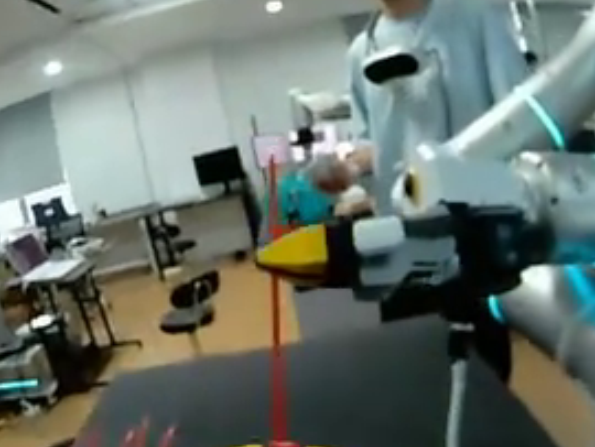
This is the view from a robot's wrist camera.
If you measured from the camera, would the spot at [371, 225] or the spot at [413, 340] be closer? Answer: spot at [371, 225]
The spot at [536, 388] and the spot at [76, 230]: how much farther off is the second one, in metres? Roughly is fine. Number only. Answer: 2.8
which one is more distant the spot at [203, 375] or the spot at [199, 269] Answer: spot at [199, 269]
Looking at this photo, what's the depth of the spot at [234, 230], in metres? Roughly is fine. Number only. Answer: 5.2
